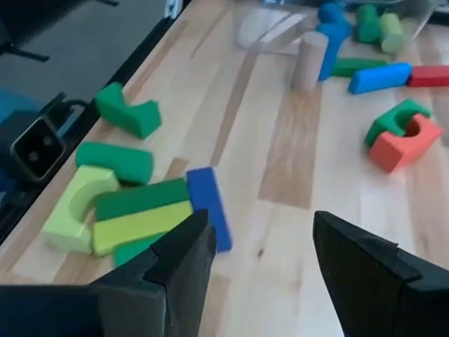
What advance is still needed to bring the fingertips level with the blue bar block at [376, 79]?
Something like 27.8 cm.
What advance is still needed to bring the fingertips level with the green cylinder at [393, 36]?
Something like 34.5 cm.
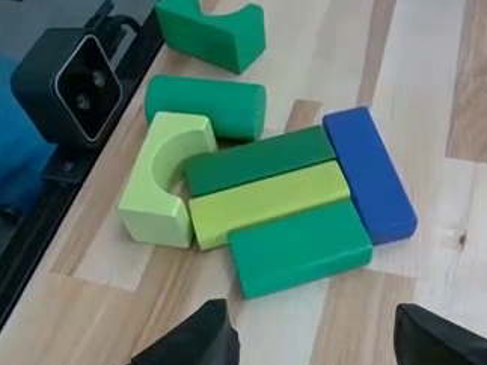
What advance is still needed to bring the fingertips level with the blue block at [379, 196]?
Something like 12.5 cm.
What advance is still needed to bring the fingertips level with the green cylinder?
Something like 16.5 cm.
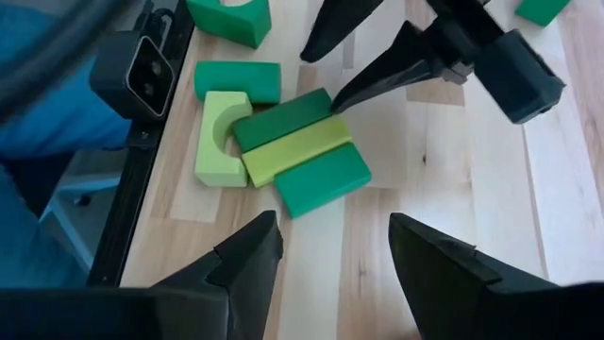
What advance is still needed to bring the fingertips level with the green block at [334, 174]?
Something like 9.7 cm.
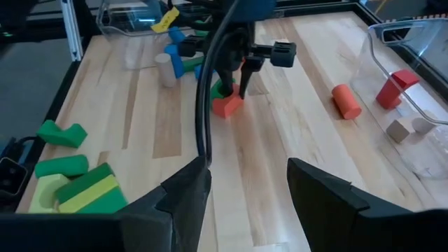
What advance is still needed to bring the fingertips level with the orange bar at [346, 101]?
Something like 28.7 cm.
